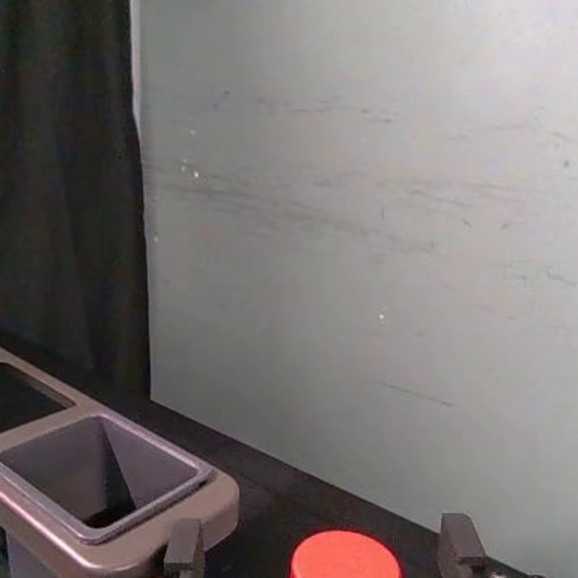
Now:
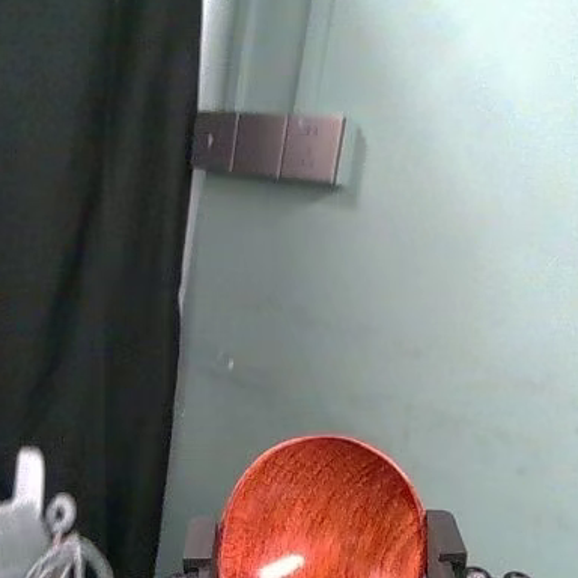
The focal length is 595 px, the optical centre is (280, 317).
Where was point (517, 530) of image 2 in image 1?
[502, 290]
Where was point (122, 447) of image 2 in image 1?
[97, 281]
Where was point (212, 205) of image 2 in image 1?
[154, 1]
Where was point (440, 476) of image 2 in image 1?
[419, 249]
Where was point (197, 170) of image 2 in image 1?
out of view
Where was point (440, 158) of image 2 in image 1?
out of view
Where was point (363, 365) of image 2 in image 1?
[330, 143]
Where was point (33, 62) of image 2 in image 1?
out of view
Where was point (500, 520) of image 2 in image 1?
[485, 282]
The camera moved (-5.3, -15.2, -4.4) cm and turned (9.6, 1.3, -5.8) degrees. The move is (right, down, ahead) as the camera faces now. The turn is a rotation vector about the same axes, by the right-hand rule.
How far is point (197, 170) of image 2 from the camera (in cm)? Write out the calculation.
In image 1: out of view, so can't triangulate
Estimated depth ≈ 95.9 cm
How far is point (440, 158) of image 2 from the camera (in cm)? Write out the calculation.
In image 1: out of view, so can't triangulate
Estimated depth ≈ 73.6 cm
